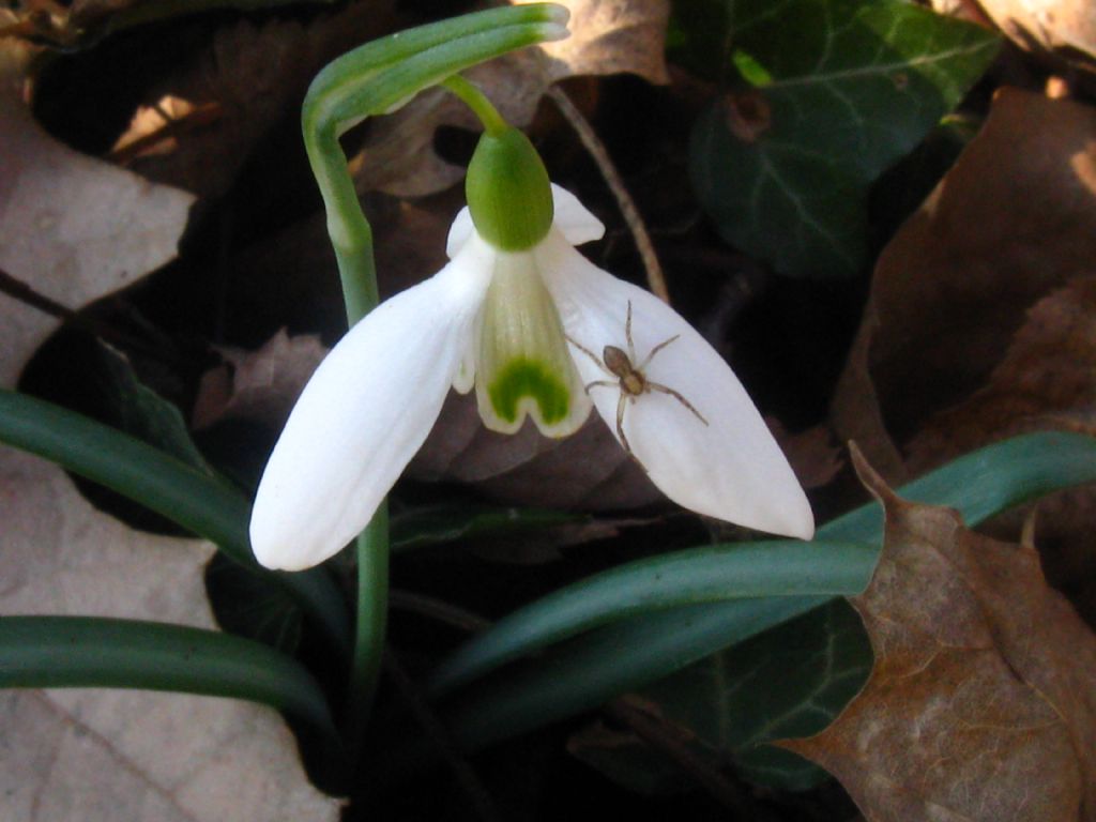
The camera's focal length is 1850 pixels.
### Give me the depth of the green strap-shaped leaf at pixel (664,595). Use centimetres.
12.9

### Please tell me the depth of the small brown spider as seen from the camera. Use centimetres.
10.8

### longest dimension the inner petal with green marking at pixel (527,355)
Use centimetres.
1.2

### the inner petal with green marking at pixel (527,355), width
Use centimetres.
0.6

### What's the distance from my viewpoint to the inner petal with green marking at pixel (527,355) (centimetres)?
11.6

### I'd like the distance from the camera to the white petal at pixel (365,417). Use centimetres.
10.5

